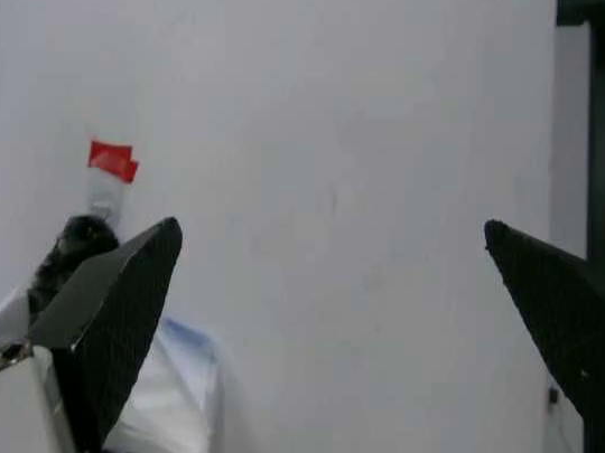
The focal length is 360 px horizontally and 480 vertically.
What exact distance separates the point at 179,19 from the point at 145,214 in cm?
18.7

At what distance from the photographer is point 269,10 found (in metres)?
0.45

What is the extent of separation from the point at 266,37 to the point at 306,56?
2.08 inches

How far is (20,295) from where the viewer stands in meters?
0.36

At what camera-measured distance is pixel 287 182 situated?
421 mm

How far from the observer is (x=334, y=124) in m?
0.43

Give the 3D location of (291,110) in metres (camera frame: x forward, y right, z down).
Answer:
(0.432, -0.013, -0.104)

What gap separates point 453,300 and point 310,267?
0.524 ft

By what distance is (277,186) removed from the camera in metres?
0.42

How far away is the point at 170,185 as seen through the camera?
1.375ft

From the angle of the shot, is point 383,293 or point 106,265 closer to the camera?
point 106,265

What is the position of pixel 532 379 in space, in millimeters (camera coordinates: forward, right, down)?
(398, 249, 124)

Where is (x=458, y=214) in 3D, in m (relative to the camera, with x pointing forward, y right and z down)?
(0.419, 0.178, -0.011)

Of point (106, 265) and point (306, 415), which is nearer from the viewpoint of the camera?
point (106, 265)

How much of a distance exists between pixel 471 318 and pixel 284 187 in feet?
0.77

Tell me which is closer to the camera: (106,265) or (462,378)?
(106,265)

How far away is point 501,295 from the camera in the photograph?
409 mm

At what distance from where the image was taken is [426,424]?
0.39 m

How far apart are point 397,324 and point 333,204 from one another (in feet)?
0.40

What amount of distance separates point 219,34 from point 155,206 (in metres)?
0.18

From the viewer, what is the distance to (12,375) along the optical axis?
0.06 m
